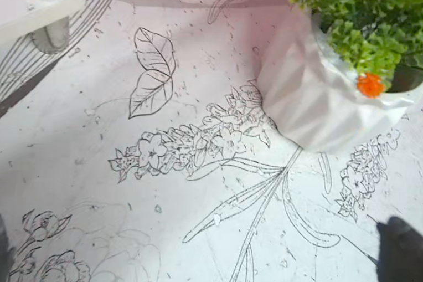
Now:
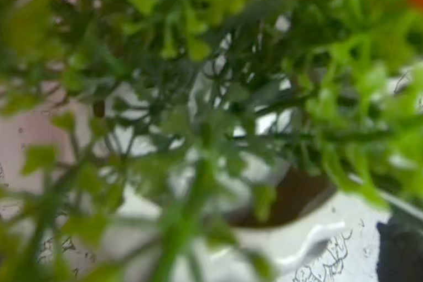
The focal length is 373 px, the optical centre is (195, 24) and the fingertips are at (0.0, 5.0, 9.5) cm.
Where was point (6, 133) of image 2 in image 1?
[187, 67]
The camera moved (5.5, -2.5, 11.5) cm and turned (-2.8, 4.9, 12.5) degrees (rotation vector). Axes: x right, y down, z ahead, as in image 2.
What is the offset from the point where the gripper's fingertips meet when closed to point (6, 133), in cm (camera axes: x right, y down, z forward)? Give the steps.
In image 1: (187, 67)
Lens distortion: small
With the camera's turn undone = (187, 67) rotated by (2.8, -4.9, -12.5) degrees = (163, 53)
Parallax in x = 163 - 6 = 157 px
Pixels from centre = 163 - 195 = -32 px
Depth = (focal length * move right - pixels from centre * move ahead) / parallax = (373 * 5.5 - (-32) * 11.5) / 157 = (2051.5 - (-368)) / 157 = 2419.5 / 157 = 15.4 cm
Right of the camera ~ -7.7 cm
Down from the camera ~ 4.2 cm
Offset = (right, down, depth) - fingertips = (-7.7, 4.2, 15.4) - (0.0, 5.0, 9.5) = (-7.7, -0.8, 5.9) cm
If I closed now, would that point be between the fingertips? no
